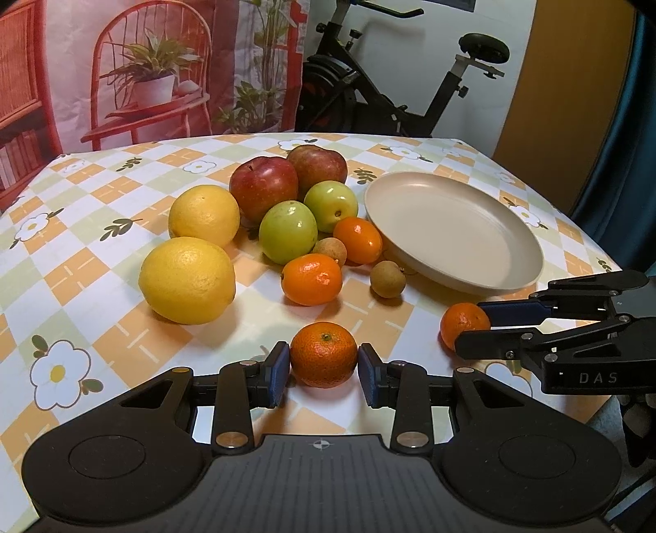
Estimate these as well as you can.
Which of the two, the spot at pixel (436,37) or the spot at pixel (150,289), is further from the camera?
the spot at pixel (436,37)

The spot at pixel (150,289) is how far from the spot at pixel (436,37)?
about 1574 mm

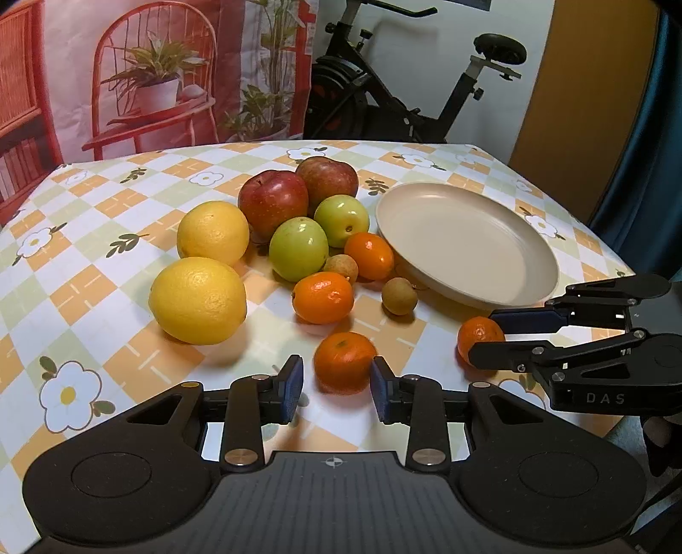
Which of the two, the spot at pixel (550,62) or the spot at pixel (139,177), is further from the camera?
the spot at pixel (550,62)

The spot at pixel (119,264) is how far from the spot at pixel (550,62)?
about 1013 mm

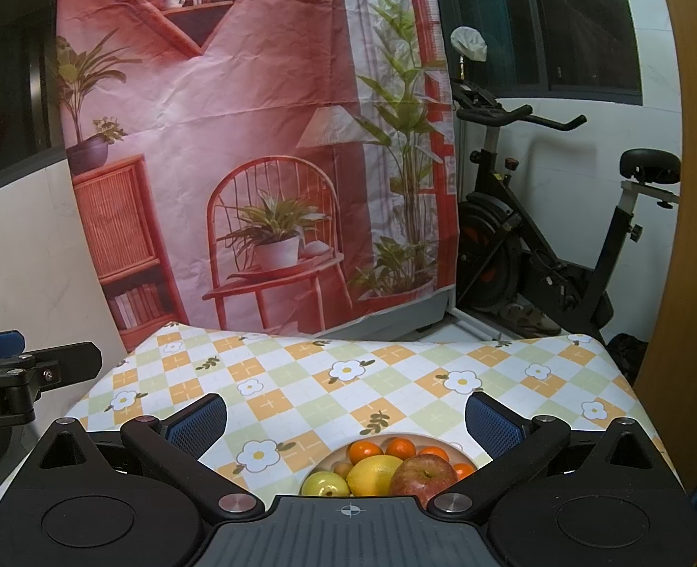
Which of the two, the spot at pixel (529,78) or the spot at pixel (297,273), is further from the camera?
the spot at pixel (529,78)

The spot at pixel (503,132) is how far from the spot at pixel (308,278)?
about 1106 mm

